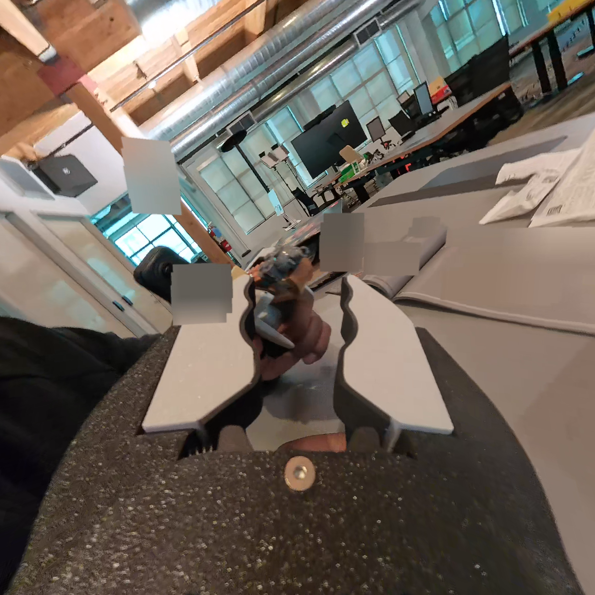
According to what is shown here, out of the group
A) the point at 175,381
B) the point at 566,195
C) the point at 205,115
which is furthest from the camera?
the point at 205,115

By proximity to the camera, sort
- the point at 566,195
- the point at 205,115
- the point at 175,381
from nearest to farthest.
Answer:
the point at 175,381, the point at 566,195, the point at 205,115

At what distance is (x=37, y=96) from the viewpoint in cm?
234.5

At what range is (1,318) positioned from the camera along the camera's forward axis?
0.980 ft

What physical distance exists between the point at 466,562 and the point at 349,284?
9.2 cm

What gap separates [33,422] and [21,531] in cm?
8.8

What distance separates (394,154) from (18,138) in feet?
12.09

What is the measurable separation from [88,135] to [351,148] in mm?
3575

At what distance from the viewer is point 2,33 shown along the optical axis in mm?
2187

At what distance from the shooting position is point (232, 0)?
3.35 m

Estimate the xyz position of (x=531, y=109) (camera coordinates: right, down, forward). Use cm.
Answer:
(315.9, -254.4, 343.6)

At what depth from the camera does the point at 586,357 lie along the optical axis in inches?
5.99

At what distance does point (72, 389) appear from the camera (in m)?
0.28

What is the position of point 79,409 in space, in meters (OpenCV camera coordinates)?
(-0.227, 0.118, 0.270)

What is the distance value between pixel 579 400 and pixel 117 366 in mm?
454

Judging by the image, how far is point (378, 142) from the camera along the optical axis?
460.2 centimetres

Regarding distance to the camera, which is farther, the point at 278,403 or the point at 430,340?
the point at 278,403

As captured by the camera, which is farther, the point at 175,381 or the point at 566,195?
the point at 566,195

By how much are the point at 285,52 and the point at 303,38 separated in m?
0.38

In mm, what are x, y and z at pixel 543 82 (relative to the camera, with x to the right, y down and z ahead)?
(3215, -2809, 3314)

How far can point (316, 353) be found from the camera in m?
0.26

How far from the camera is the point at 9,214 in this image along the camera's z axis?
250.2 cm

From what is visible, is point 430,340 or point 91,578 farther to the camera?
point 430,340
